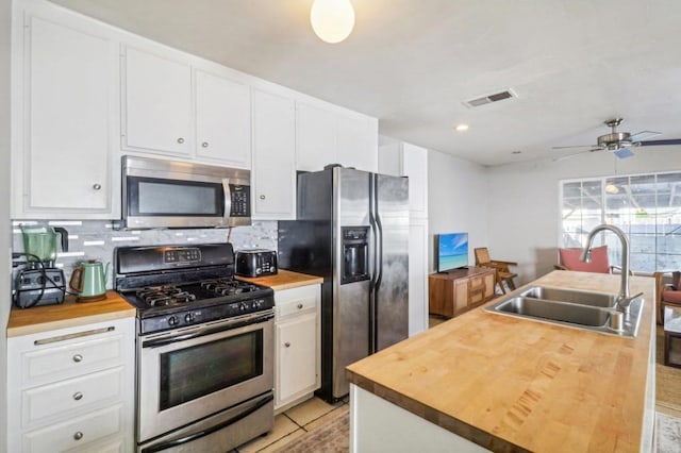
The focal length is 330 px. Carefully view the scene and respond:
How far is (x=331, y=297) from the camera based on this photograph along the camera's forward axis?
2479 millimetres

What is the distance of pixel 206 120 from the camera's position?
2.29m

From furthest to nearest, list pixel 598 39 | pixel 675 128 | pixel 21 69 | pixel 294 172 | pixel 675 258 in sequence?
1. pixel 675 258
2. pixel 675 128
3. pixel 294 172
4. pixel 598 39
5. pixel 21 69

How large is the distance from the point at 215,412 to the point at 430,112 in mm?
3141

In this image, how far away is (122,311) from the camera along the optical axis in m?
1.60

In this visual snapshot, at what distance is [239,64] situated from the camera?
7.71 feet

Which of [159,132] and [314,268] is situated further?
[314,268]

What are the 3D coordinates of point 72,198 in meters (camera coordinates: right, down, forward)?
(-1.45, -0.15, 1.80)

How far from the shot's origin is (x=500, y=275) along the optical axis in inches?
223

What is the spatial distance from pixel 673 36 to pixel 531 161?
4.36 metres

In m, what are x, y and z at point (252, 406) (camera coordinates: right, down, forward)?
(-0.54, 1.10, 2.02)

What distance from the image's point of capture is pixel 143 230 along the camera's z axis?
88.0 inches

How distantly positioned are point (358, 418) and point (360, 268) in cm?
165

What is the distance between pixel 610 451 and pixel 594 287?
1994 mm

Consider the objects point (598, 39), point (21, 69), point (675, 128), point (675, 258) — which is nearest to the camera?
point (21, 69)

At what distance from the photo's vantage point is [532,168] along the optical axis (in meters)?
6.13

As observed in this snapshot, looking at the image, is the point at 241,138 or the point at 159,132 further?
the point at 241,138

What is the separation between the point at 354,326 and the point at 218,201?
1.38m

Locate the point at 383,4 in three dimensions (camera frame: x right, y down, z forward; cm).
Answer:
(22, -113, 169)

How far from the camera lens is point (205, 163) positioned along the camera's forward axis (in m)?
2.30

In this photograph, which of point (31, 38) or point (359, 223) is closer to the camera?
point (31, 38)

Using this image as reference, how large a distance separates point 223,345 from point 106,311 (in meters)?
0.62

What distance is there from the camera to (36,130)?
1689 millimetres
